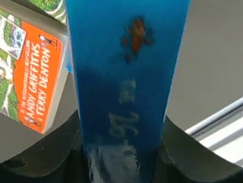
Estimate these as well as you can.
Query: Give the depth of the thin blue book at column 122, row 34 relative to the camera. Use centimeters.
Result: Around 6cm
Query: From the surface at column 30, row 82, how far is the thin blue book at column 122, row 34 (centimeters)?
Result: Around 29cm
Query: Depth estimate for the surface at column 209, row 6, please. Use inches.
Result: Around 11in
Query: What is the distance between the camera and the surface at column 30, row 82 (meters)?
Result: Around 0.34m
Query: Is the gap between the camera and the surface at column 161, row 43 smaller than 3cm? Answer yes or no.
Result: No
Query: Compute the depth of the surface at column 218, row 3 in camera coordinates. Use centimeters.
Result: Around 28cm
